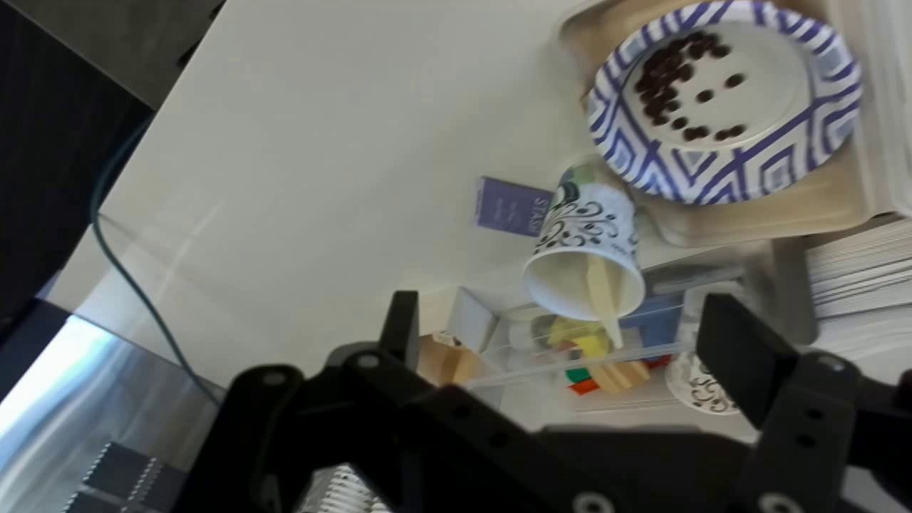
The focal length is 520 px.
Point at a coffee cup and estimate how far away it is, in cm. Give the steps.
Pixel: (581, 224)
Edges: (565, 318), (624, 190)
Apparent size = √((624 − 565)² + (318 − 190)²) = 141 px
Physical size ≈ 10.8 cm
Distance from the camera = focal length × physical size ÷ apparent size = 520 × 10.8 ÷ 141 = 39.8 cm
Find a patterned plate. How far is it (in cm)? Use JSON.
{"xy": [773, 82], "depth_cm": 31.9}
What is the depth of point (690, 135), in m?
0.363
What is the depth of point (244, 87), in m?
0.468
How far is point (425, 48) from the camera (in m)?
0.386
